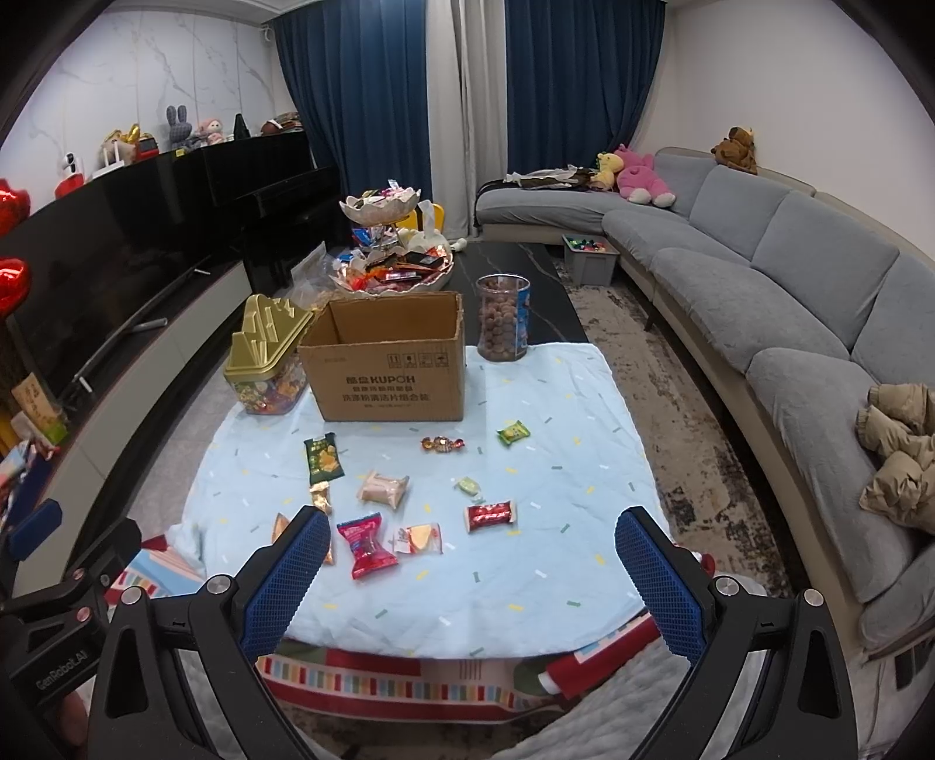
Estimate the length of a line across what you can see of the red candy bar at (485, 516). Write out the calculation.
Actual span ≈ 6.1 cm
Edge pixels: (465, 520), (515, 511)
Apparent span = sqrt((515 - 465)^2 + (520 - 511)^2) = 51 px
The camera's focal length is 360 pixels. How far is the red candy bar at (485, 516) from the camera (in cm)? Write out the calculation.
Depth = focal length * actual span / apparent span = 360 * 6.1 / 51 = 43.1 cm
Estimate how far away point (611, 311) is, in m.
1.61
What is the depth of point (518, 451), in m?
0.51
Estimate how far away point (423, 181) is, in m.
2.30
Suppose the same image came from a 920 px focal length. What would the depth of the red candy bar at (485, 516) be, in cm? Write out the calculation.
Depth = focal length * actual span / apparent span = 920 * 6.1 / 51 = 110.0 cm
